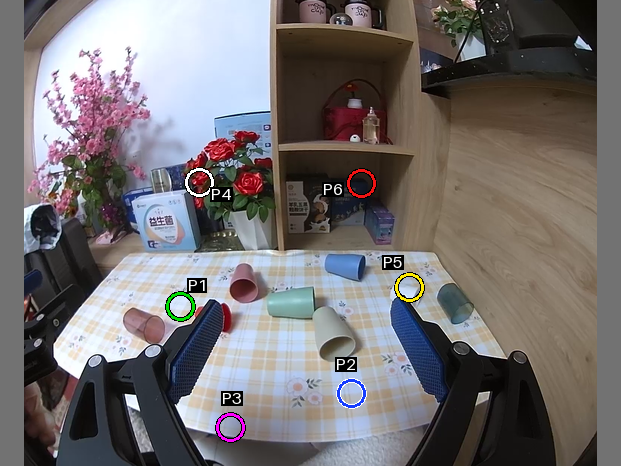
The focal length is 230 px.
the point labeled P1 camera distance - 529mm
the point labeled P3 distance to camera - 264mm
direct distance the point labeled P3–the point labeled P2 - 220mm
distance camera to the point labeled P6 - 970mm
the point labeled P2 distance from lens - 335mm
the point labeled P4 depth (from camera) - 593mm
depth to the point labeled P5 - 516mm
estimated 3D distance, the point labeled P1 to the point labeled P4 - 347mm
